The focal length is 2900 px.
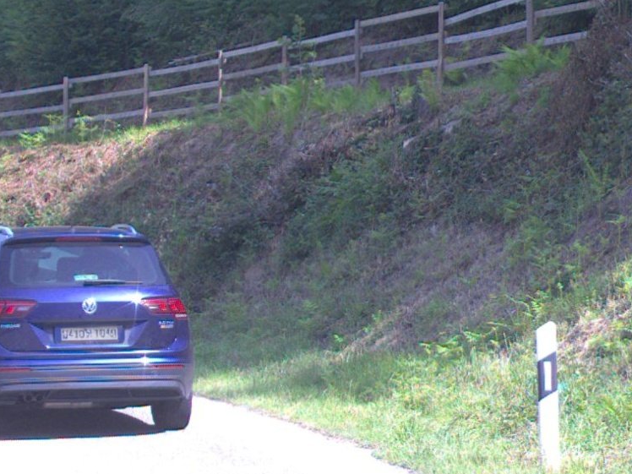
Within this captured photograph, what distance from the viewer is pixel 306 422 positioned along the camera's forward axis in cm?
2337

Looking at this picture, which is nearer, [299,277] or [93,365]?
[93,365]

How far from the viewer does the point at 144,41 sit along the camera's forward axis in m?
56.3

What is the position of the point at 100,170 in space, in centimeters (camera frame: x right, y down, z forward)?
(-342, -105, 4626)

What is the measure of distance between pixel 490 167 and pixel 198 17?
75.7ft

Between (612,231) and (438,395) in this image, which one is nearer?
(438,395)

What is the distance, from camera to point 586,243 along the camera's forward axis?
26.3m

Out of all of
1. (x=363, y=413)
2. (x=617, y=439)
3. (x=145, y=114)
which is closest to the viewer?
(x=617, y=439)

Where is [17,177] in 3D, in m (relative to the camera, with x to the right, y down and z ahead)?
(-5.02, -0.98, 49.13)

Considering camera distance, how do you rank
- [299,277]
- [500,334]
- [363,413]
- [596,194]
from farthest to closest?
[299,277] → [596,194] → [500,334] → [363,413]

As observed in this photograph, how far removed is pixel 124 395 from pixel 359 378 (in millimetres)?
5837

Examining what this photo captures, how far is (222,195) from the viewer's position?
39.8 meters

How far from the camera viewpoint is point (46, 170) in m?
48.6

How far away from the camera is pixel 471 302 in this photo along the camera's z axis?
2794 cm

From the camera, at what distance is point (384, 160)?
3564 centimetres

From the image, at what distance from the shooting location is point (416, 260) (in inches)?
1211

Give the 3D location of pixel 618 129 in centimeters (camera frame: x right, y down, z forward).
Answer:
(295, -105, 2828)

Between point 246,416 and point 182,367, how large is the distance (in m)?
2.79

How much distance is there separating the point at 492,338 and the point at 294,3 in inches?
1049

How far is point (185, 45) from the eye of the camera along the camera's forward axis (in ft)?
183

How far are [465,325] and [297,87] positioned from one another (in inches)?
583

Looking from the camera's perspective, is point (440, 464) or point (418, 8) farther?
point (418, 8)

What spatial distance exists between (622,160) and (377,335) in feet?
11.1
